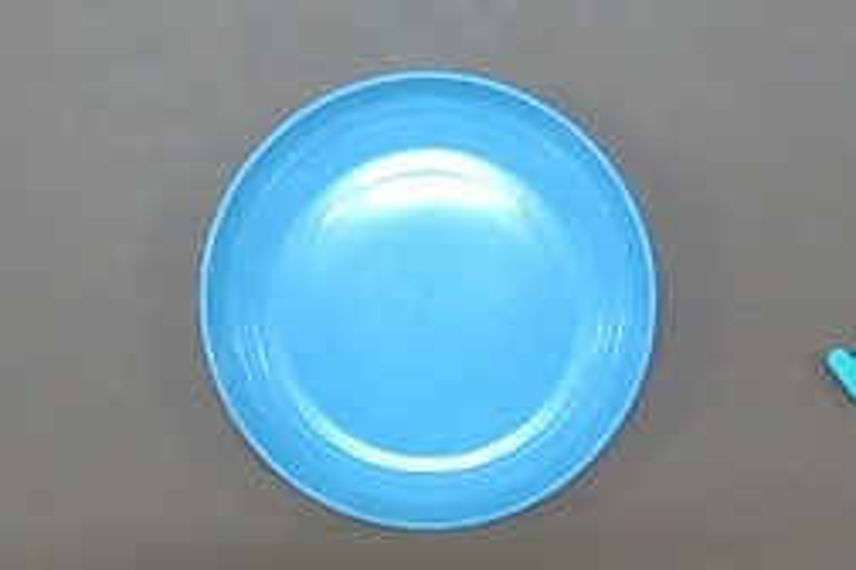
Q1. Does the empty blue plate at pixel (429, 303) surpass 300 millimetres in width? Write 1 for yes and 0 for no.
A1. 0

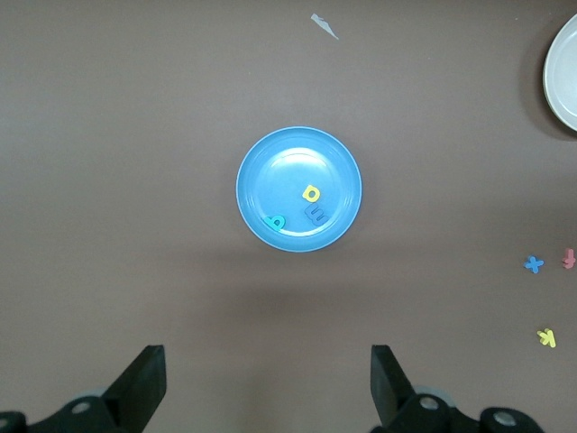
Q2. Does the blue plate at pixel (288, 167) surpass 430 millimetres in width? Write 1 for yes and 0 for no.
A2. 0

